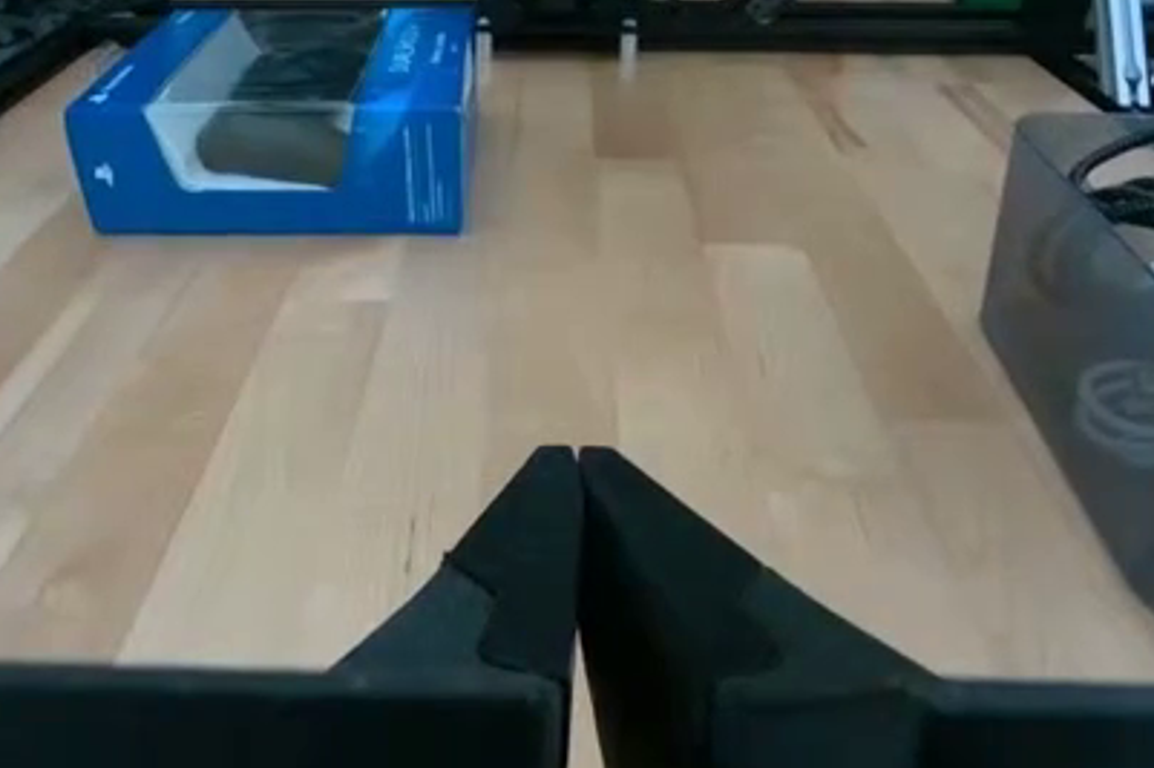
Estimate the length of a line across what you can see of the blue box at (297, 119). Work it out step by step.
True size ≈ 18.9 cm
Edges: (67, 119), (470, 119)
Size in the image = 470 − 67 = 403 px
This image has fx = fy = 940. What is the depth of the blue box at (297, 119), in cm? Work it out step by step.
Distance from the camera = focal length × true size ÷ size in the image = 940 × 18.9 ÷ 403 = 44.1 cm
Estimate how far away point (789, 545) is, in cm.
29.2
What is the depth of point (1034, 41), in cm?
70.0
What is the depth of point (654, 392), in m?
0.35
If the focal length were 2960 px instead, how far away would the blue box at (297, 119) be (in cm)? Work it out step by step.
Distance from the camera = focal length × true size ÷ size in the image = 2960 × 18.9 ÷ 403 = 138.8 cm
